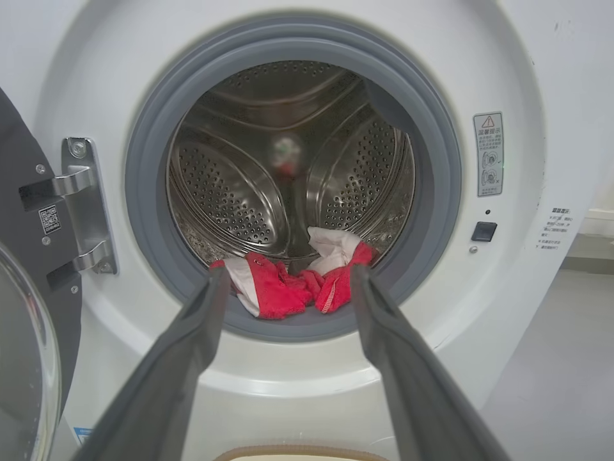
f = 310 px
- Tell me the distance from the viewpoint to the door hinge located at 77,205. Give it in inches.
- I'd say 11.0 inches.
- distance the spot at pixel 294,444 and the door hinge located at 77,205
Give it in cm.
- Just about 43.2 centimeters.
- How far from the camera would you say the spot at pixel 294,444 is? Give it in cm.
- I'd say 44.4 centimeters.
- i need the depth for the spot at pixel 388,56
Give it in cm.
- It's 26.4 centimeters away.
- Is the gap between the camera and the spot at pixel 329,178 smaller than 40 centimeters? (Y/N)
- N
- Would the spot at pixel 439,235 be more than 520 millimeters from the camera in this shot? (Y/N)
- N
